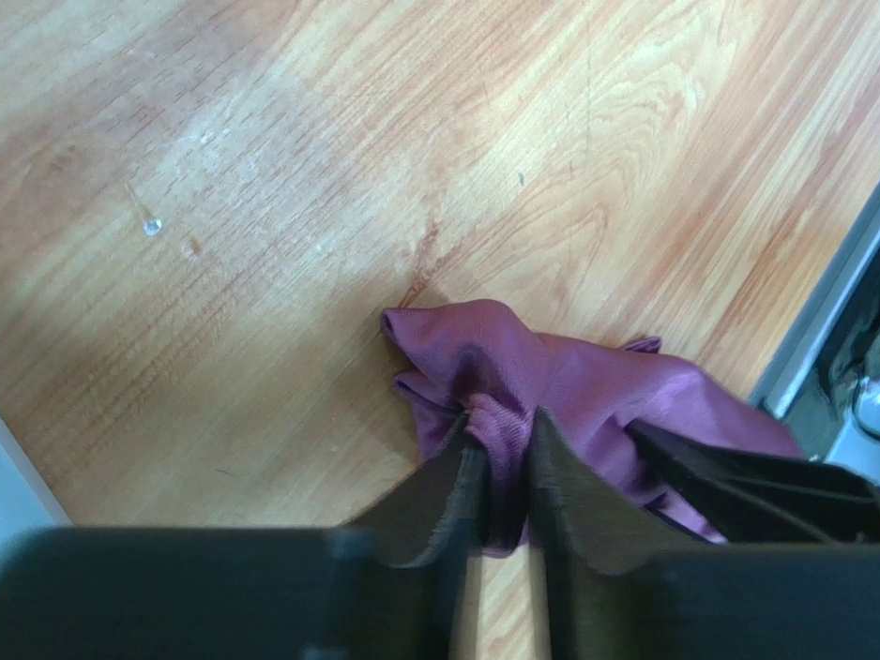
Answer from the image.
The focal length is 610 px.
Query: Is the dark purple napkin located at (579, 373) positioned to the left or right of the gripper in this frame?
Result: right
